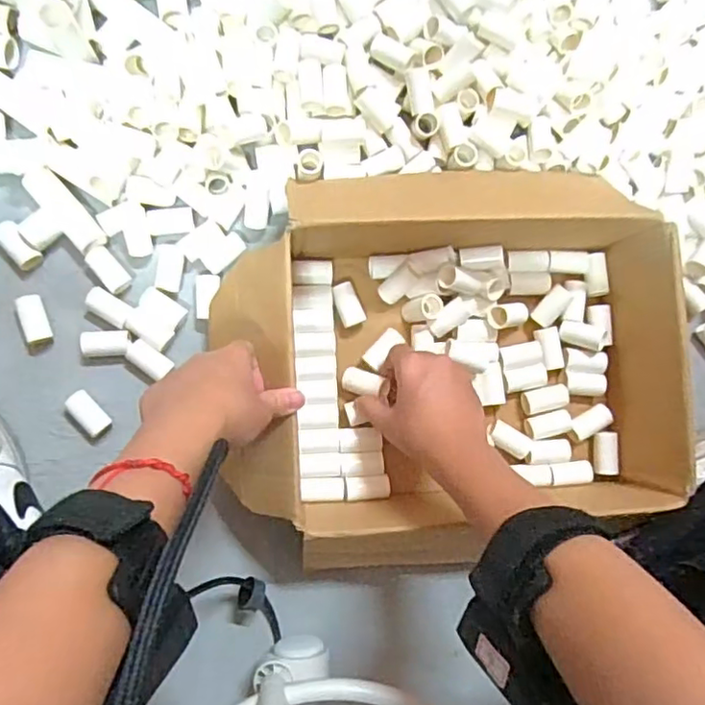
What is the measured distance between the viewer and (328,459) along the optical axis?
47.7cm

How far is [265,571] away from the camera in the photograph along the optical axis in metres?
0.488

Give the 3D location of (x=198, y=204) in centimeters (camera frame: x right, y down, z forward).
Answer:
(-12.2, -11.8, 48.0)

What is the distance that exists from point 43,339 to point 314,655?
319 mm

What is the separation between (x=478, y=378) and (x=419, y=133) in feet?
0.682

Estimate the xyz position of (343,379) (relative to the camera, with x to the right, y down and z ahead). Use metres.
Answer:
(-0.007, 0.022, 0.480)

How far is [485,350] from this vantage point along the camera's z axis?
0.484 metres

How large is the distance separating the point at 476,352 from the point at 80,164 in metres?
0.339

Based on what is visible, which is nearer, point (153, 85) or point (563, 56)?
point (153, 85)

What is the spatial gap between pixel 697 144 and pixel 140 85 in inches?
17.95

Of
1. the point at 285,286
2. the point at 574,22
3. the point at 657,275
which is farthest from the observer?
the point at 574,22

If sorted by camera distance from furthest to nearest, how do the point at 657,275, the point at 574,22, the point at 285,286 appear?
the point at 574,22 > the point at 657,275 > the point at 285,286

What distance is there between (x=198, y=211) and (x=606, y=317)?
345 millimetres

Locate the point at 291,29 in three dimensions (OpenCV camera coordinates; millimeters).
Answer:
(-48, -254, 477)

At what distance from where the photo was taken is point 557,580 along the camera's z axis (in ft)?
0.852

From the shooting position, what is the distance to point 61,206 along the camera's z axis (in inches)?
18.52

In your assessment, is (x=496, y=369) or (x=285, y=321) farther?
(x=496, y=369)

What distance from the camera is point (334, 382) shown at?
486 mm

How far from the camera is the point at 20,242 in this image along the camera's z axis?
1.517 ft

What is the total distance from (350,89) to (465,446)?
11.85 inches

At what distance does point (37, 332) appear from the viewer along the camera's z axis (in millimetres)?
466

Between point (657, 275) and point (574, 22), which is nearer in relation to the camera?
point (657, 275)

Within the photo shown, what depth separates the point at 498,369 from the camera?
49.7 centimetres
